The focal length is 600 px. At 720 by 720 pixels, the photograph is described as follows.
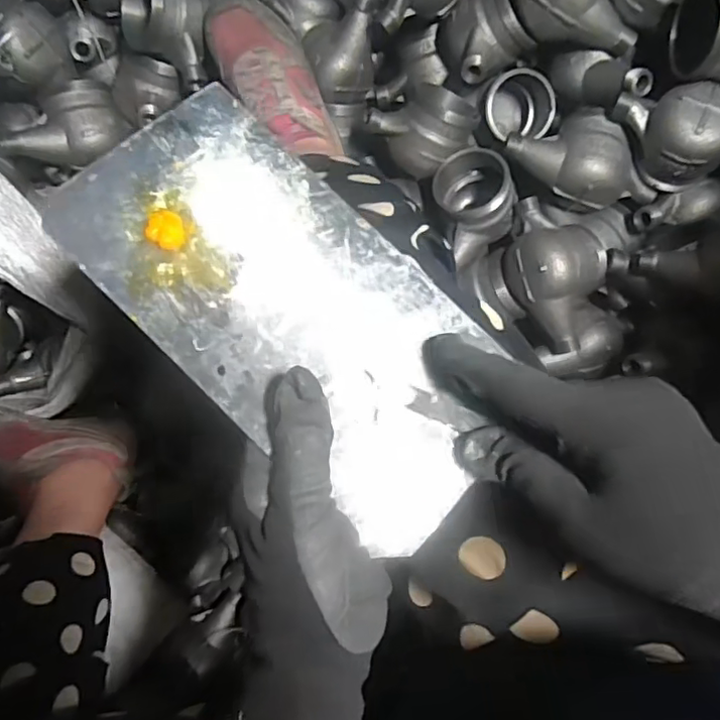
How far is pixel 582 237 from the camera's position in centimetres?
60.7

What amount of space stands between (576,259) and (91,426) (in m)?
0.551

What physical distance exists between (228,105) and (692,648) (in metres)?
0.360

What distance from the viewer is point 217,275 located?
0.937ft

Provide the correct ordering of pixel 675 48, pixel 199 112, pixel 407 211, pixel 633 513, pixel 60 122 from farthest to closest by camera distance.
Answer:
pixel 60 122, pixel 675 48, pixel 407 211, pixel 199 112, pixel 633 513

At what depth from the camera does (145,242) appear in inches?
11.17

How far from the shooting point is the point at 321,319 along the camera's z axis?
0.287 m

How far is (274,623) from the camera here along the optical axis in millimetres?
242

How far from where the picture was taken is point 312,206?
12.03 inches

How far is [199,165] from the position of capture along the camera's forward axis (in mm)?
299

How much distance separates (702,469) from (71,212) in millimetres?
290

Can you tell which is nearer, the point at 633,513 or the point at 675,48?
the point at 633,513

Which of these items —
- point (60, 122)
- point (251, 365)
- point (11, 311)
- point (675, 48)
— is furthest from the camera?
point (11, 311)

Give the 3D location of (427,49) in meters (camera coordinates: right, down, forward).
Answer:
(0.075, -0.347, 0.667)

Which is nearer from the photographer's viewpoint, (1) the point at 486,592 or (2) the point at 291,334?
(2) the point at 291,334

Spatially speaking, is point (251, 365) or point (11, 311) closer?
point (251, 365)

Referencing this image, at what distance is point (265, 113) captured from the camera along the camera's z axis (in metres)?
0.600

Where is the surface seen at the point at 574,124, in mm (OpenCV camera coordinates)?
(218, -240, 606)

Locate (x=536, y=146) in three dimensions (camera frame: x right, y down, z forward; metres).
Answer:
(0.180, -0.217, 0.605)

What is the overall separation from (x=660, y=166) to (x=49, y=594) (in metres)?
0.676

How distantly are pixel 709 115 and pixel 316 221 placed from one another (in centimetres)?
43.1

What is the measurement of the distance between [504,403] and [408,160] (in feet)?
1.475

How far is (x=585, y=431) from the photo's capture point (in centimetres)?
22.6
